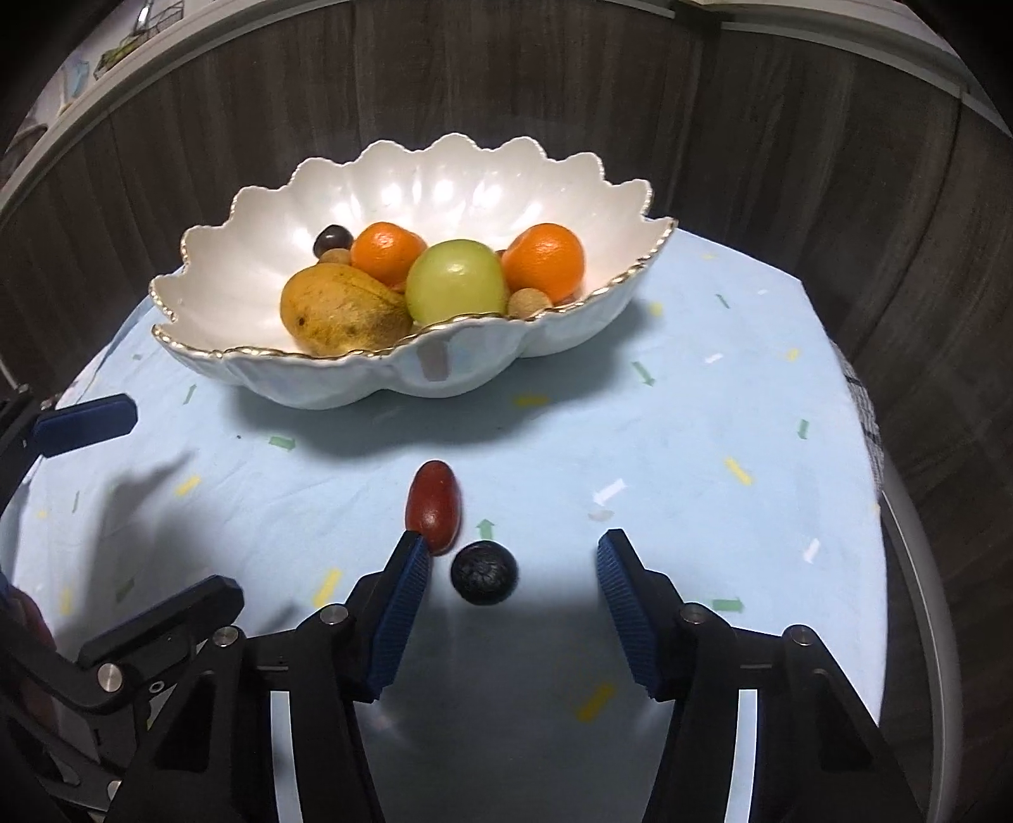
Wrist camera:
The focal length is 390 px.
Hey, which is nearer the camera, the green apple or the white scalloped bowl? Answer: The green apple.
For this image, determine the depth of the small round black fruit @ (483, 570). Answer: ~11.6 cm.
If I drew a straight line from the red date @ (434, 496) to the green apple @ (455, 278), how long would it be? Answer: ~8.7 cm.
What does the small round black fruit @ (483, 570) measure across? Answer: ~2.1 cm.
